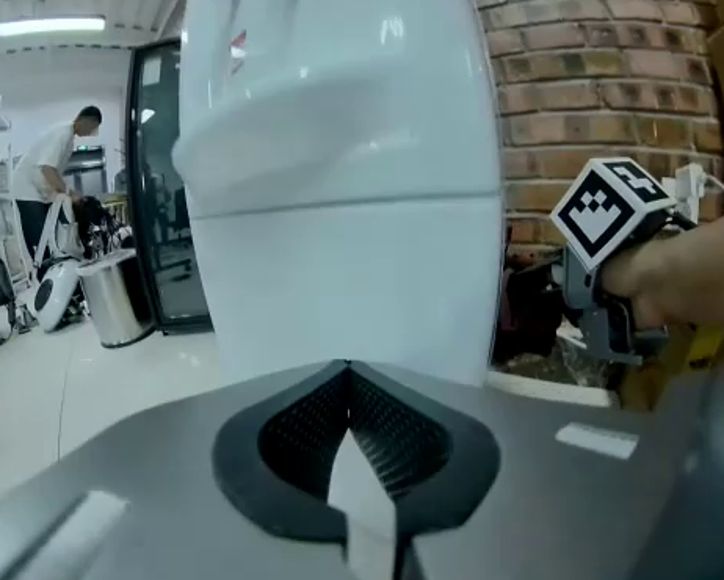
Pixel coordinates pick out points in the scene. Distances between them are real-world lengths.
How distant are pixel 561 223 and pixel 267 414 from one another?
244mm

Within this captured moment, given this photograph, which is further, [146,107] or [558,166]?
[146,107]

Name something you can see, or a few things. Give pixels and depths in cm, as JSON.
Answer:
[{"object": "black cabinet", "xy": [157, 206], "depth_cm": 56.1}]

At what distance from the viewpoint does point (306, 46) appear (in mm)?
103

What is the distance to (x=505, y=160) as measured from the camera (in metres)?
0.368

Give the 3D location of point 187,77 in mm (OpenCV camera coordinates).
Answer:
(-192, -226, 154)

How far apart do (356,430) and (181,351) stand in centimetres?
74.9

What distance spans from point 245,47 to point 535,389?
0.709 metres

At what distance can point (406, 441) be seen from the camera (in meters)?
0.079

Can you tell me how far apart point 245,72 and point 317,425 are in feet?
0.862

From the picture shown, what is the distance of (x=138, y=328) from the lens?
66.2 centimetres

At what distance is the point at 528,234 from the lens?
398 mm

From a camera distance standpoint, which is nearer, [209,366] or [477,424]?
[477,424]

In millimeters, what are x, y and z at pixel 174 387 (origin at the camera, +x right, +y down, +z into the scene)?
(-446, 261, 478)

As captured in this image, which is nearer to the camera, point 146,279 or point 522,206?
point 522,206

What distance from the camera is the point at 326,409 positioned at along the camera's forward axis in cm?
9.7

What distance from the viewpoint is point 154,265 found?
2.006ft

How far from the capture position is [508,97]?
0.313 m
